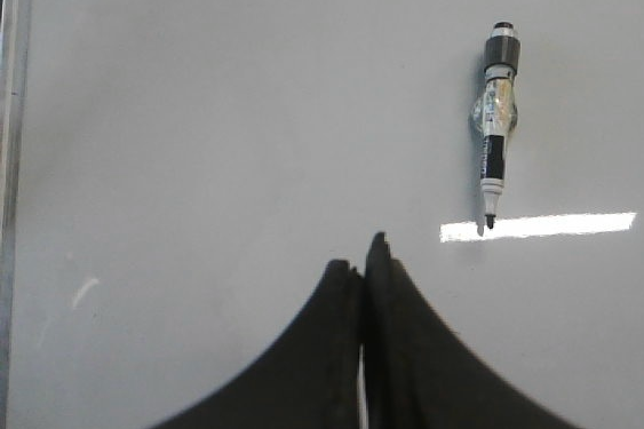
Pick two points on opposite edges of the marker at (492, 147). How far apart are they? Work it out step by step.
Real size ≈ 13.5 cm
Edge pixels: (489, 227), (499, 23)
Size in the image = √((499 - 489)² + (227 - 23)²) = 204 px
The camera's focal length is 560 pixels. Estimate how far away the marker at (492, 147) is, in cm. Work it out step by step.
Depth = focal length · real size / size in the image = 560 · 13.5 / 204 = 37.1 cm
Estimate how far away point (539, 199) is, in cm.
36.7
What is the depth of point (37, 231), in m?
0.39
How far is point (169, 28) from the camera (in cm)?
41.5
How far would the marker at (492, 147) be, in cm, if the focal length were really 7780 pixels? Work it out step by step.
Depth = focal length · real size / size in the image = 7780 · 13.5 / 204 = 514.9 cm
